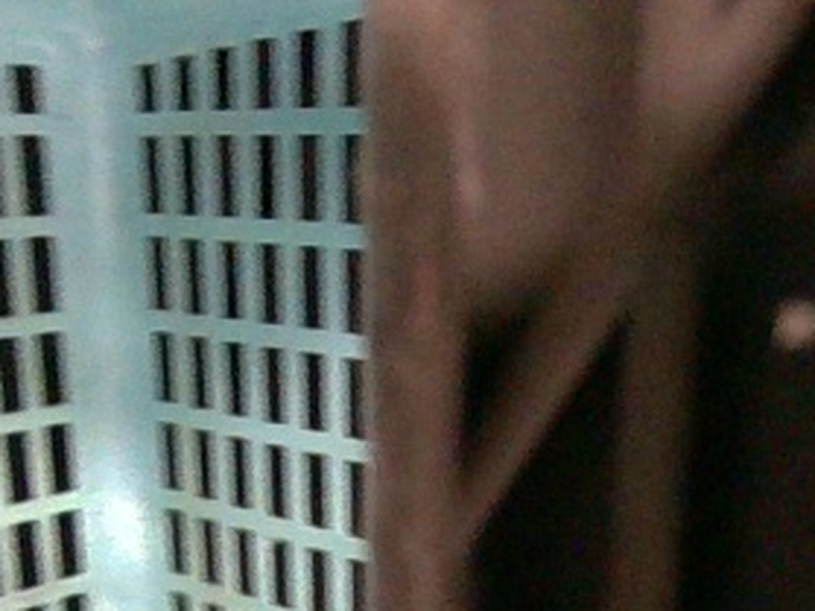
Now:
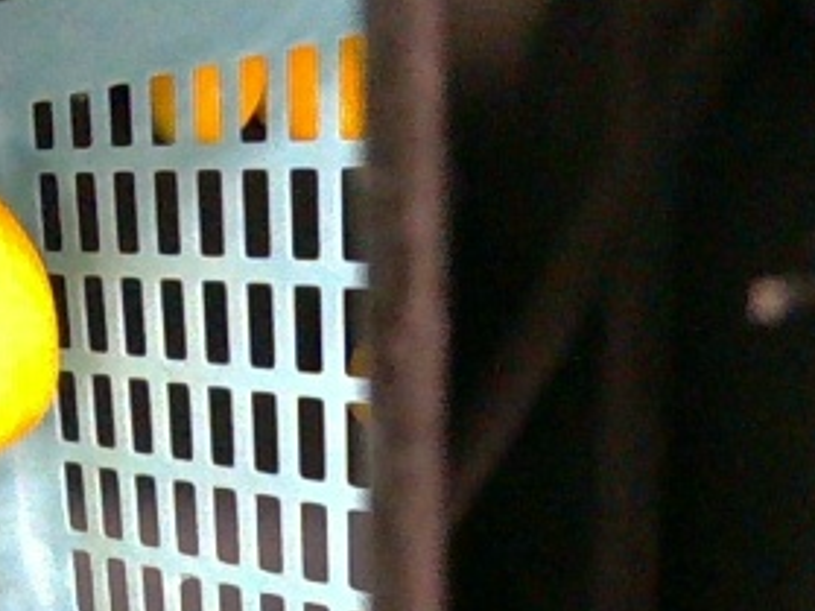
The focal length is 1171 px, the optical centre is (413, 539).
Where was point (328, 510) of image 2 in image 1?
out of view
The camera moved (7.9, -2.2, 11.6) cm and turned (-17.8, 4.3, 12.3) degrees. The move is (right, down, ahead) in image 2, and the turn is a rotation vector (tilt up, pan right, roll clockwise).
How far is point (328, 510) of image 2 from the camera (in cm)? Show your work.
Same point in image 1: out of view, so can't triangulate
Depth by eye ≈ 28.9 cm
